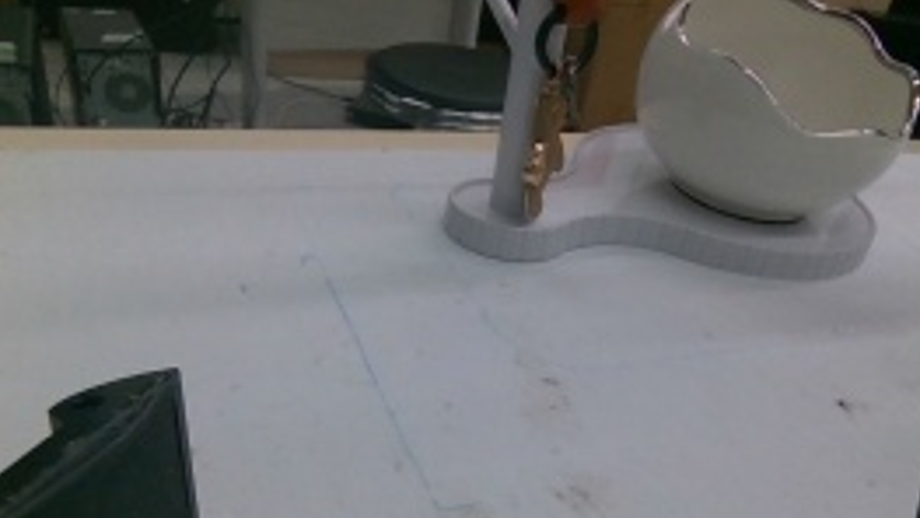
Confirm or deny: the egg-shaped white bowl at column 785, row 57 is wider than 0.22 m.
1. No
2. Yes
1. No
